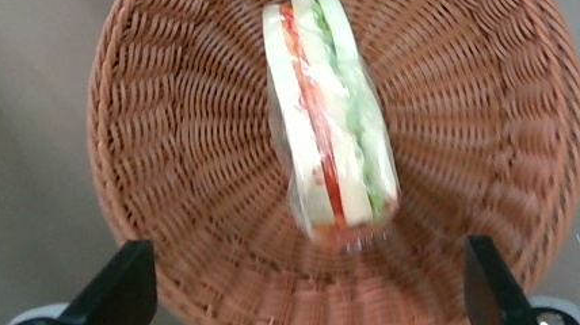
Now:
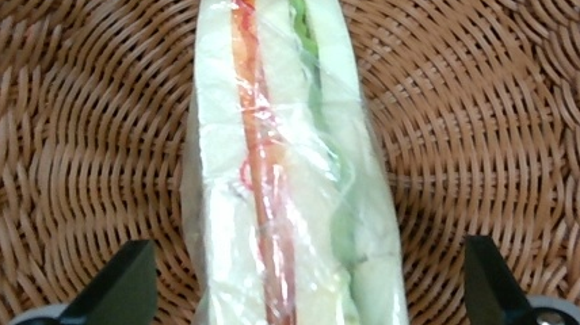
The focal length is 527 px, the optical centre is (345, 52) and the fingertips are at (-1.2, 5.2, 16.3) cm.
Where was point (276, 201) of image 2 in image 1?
[318, 111]
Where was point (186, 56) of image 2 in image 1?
[258, 52]
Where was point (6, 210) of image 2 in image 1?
[168, 162]
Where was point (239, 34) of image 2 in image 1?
[287, 33]
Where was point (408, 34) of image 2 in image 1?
[389, 18]
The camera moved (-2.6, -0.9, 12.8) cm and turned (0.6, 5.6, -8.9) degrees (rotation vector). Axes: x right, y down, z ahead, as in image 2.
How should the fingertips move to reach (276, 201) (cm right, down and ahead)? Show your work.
Match in image 1: (318, 111)
Lens distortion: small
Without the rotation = (318, 111) rotated by (-0.6, -5.6, 8.9) degrees = (257, 108)
Parallax in y = 108 - 201 = -93 px
Pixels from centre = 108 - 52 = 56 px
Depth = (focal length × move down - pixels from centre × move ahead) / parallax = (527 × (-0.9) - 56 × 12.8) / (-93) = (-474.3 - 716.8) / (-93) = -1191.1 / (-93) = 12.8 cm
Right of the camera = (x - centre x) × depth / focal length = (276 - 345) × 12.8 / 527 = -1.7 cm
Down from the camera = (y - centre y) × depth / focal length = (201 - 52) × 12.8 / 527 = 3.6 cm
From the fingertips = (right, down, depth) - fingertips = (-1.7, 3.6, 12.8) - (-1.2, 5.2, 16.3) = (-0.5, -1.6, -3.5) cm
Is that point where the fingertips would close? no
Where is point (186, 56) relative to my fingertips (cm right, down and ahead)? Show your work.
Match in image 1: (258, 52)
Lens distortion: small
Without the rotation = (258, 52) rotated by (-0.6, -5.6, 8.9) degrees = (205, 40)
Parallax in x = 205 - 186 = 19 px
Pixels from centre = 205 - 345 = -140 px
Depth = (focal length × move right - pixels from centre × move ahead) / parallax = (527 × (-2.6) - (-140) × 12.8) / 19 = (-1370.2 - (-1792)) / 19 = 421.8 / 19 = 22.2 cm
Right of the camera = (x - centre x) × depth / focal length = (186 - 345) × 22.2 / 527 = -6.7 cm
Down from the camera = (y - centre y) × depth / focal length = (56 - 52) × 22.2 / 527 = 0.2 cm
From the fingertips = (right, down, depth) - fingertips = (-6.7, 0.2, 22.2) - (-1.2, 5.2, 16.3) = (-5.5, -5.0, 5.9) cm
Is that point where the fingertips would close? no
